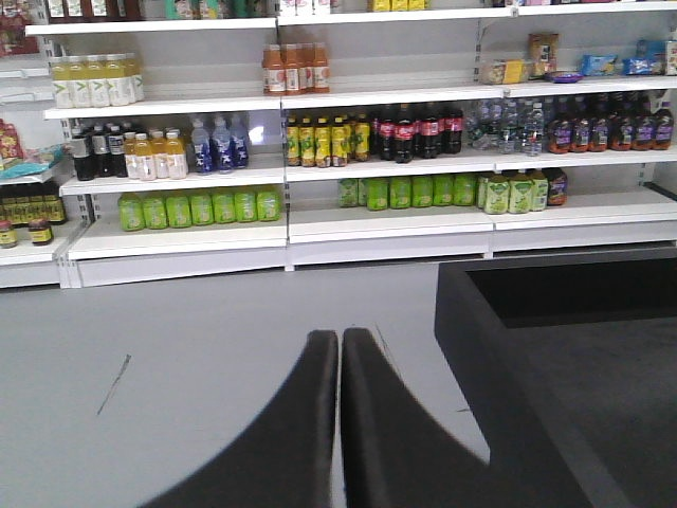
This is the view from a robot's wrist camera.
The surface at (662, 359) is how far from the camera?
Maybe 1.8 feet.

If you stretched a string from the surface at (644, 97) straight to the surface at (234, 285), how long would it be?
About 6.4 feet apart.

depth of the surface at (170, 258)
7.1 feet, roughly.

Tell me how far into the scene the surface at (35, 359) sits, measured from the camera.
The surface at (35, 359) sits about 5.7 feet away.

The surface at (644, 97) — depth?
It's roughly 7.6 feet from the lens.

Report the point-to-point distance between the surface at (35, 359) and the surface at (662, 359).
About 5.9 feet apart.

